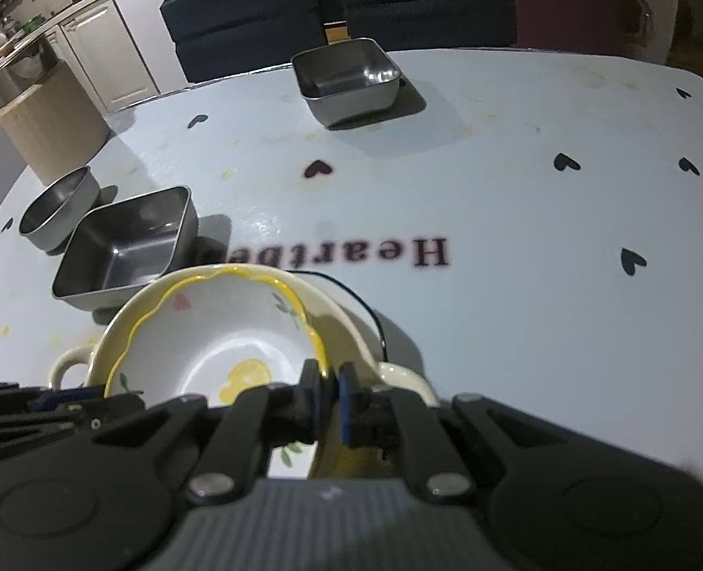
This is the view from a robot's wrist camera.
The picture puts the surface at (110, 84) at a depth of 195 cm.
When the surface at (394, 176) and the surface at (478, 264) are compared by camera distance, the farther is the surface at (394, 176).
The surface at (556, 115) sits 36 cm from the camera.
The depth offset of the surface at (489, 115) relative to the surface at (271, 507) is 32 cm.
Measured from the camera, the surface at (352, 134) is 39 cm away.
The vector from the surface at (110, 84) to the surface at (556, 115) has a length of 259 cm.
